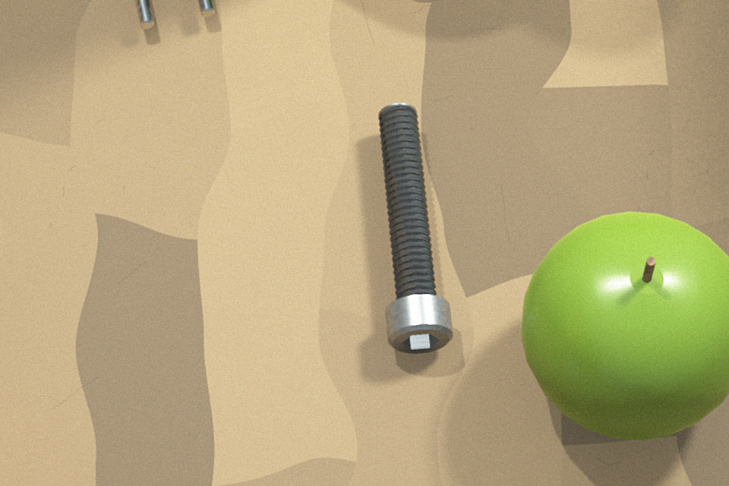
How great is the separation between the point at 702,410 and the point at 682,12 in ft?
0.496

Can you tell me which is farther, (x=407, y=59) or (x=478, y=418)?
(x=407, y=59)

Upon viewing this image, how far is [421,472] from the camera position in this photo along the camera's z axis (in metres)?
0.594

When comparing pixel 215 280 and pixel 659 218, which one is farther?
pixel 215 280

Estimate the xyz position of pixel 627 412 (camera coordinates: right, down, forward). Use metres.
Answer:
(0.069, 0.045, 0.561)

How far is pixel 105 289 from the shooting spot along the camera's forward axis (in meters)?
0.621

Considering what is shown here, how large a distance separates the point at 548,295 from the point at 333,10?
0.471ft

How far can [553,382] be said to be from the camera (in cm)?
56.8

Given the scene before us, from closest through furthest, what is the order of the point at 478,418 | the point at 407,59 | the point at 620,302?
the point at 620,302 → the point at 478,418 → the point at 407,59

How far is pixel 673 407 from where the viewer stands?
22.05 inches

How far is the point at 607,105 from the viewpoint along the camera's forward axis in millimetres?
648

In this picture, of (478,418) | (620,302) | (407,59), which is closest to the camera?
(620,302)

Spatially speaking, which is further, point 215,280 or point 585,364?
point 215,280

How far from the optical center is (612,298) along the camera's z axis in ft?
1.823

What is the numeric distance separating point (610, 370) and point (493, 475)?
0.186ft

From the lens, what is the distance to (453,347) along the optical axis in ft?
2.005

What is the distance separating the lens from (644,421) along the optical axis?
56.3 cm

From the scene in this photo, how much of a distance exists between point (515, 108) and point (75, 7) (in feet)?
0.464

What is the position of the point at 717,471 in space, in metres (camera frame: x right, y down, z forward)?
(0.098, 0.064, 0.593)

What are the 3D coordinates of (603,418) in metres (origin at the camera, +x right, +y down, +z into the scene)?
(0.063, 0.046, 0.565)

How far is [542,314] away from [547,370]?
0.015 metres

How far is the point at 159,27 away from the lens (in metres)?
0.662

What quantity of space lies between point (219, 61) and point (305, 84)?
0.028 m
